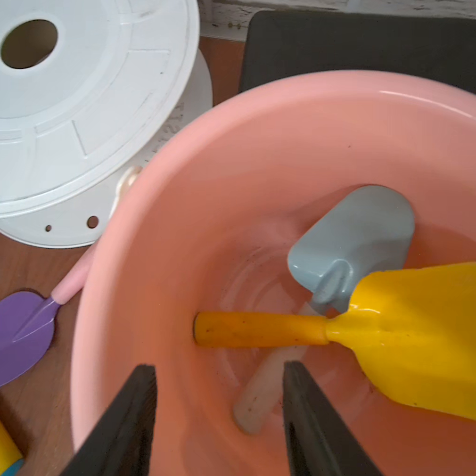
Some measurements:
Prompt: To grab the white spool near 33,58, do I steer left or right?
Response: Left

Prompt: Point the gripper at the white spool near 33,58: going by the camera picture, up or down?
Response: Up

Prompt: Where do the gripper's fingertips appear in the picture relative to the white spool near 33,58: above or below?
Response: Below

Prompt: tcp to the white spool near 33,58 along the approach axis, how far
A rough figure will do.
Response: Roughly 0.25 meters

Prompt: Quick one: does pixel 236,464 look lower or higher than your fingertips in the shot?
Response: Lower

